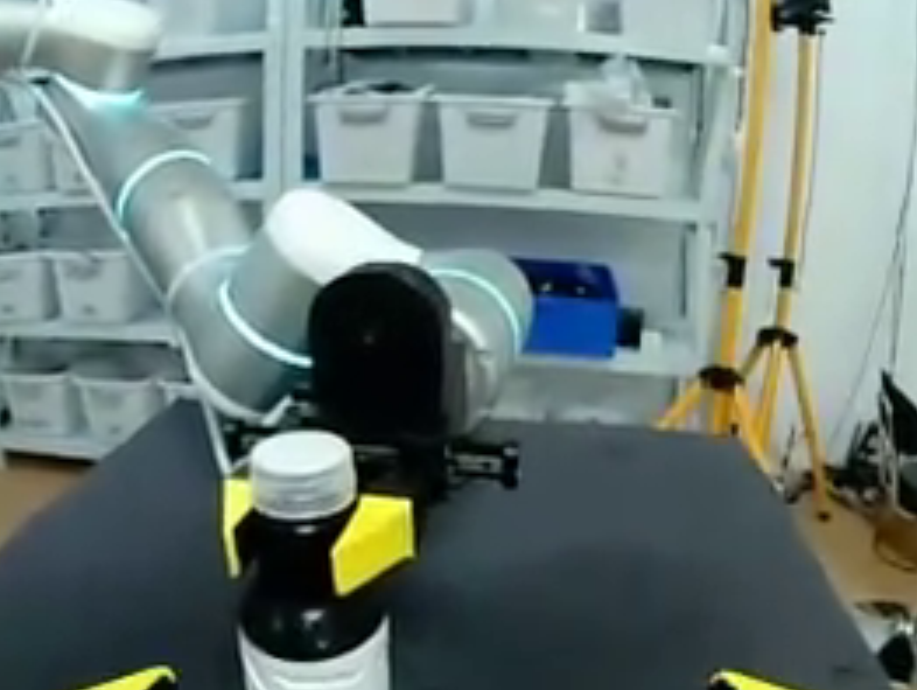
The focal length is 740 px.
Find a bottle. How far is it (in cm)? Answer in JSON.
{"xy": [313, 646], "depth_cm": 27.4}
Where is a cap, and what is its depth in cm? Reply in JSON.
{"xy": [299, 471], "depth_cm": 26.4}
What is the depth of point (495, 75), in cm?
205.0
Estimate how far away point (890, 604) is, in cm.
173.1
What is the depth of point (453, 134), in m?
1.734
